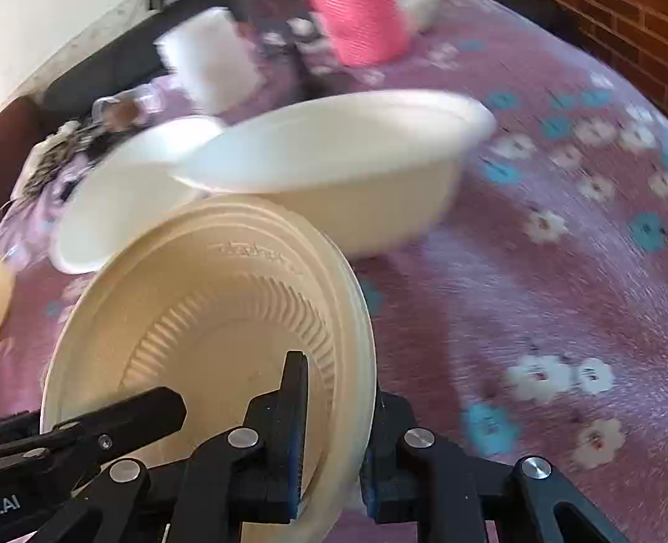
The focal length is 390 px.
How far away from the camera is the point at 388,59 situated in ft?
1.07

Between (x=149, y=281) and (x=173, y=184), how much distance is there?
156 mm

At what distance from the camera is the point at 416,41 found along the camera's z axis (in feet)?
1.11

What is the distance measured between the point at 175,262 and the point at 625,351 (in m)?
0.20

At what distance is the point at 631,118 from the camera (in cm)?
18.3

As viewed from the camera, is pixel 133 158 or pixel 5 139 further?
pixel 5 139

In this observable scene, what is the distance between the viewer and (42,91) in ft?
4.49

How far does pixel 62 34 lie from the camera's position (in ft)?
3.94

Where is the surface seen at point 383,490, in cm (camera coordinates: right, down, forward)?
(1.0, 4.4, 6.8)

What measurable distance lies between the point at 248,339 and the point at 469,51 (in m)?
0.31

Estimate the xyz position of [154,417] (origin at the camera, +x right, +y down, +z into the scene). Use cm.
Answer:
(-6.8, 5.6, 12.7)

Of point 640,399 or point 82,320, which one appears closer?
point 640,399

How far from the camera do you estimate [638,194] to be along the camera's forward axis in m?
0.16

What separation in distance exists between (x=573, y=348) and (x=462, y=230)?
81mm

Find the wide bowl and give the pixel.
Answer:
[340, 168]

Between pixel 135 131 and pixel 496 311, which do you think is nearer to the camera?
pixel 496 311

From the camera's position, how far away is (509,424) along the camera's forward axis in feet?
0.41

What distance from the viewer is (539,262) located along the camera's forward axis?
160 mm
